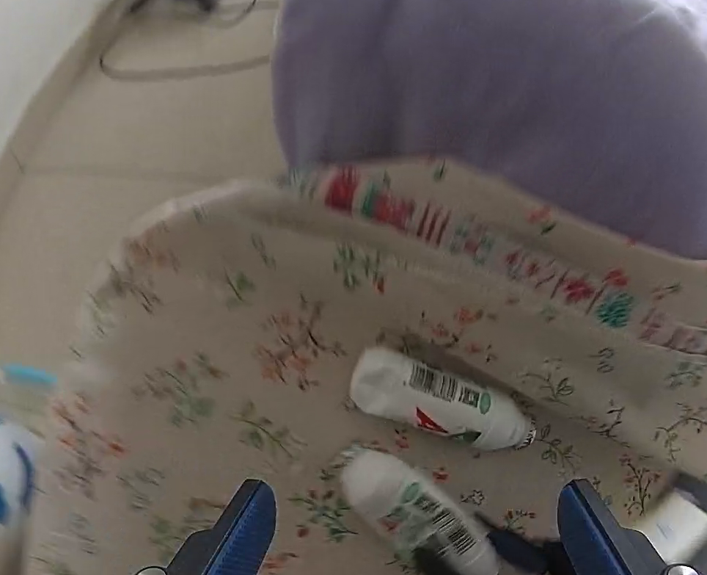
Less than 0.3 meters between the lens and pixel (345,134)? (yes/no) yes
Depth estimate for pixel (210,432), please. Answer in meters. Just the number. 0.246
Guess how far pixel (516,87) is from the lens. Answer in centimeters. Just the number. 16.2
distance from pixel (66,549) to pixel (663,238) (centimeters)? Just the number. 36.9
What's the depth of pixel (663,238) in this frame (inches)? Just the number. 6.8
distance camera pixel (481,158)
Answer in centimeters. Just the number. 18.5
